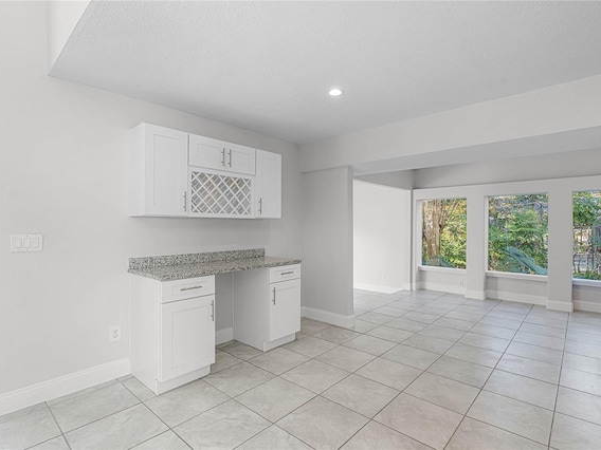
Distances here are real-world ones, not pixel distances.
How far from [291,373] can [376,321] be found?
184 centimetres

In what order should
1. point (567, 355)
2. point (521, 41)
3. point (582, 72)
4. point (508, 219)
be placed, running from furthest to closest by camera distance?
point (508, 219) → point (567, 355) → point (582, 72) → point (521, 41)

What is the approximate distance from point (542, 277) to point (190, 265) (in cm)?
540

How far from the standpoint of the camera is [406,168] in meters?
4.17

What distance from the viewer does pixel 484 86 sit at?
2.59 meters

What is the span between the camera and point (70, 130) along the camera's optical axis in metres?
2.63

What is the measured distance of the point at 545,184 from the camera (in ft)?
16.0

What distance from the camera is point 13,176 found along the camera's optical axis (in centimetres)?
238

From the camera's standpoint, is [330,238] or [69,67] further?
[330,238]

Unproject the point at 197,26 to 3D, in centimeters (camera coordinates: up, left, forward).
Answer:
(115, 60, 191)

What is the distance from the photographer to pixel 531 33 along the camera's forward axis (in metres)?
1.87

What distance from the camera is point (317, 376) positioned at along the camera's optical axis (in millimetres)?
2765

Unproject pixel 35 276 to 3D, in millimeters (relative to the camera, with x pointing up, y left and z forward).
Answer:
(-378, 1941, 2464)

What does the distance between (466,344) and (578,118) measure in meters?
2.38

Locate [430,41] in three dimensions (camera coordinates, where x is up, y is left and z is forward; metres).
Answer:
(1.14, -0.81, 1.98)

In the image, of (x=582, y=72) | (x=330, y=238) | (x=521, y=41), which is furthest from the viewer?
(x=330, y=238)

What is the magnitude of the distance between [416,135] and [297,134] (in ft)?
4.75

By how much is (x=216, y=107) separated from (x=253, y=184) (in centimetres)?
86

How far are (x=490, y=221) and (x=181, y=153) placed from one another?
529 centimetres

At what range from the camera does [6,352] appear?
2.34m

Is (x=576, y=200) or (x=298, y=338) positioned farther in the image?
(x=576, y=200)

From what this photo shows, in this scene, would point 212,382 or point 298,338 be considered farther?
point 298,338

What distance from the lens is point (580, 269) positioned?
194 inches
